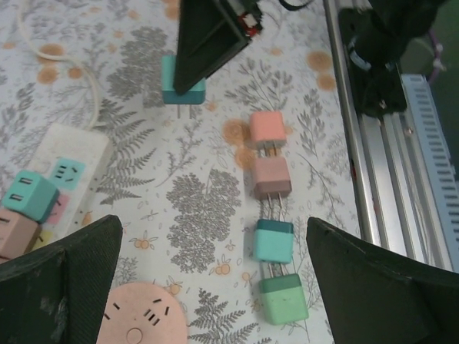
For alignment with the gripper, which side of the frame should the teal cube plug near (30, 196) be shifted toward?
Right.
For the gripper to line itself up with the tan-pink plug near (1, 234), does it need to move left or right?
Left.
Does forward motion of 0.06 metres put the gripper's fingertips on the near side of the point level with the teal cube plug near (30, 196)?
Yes.
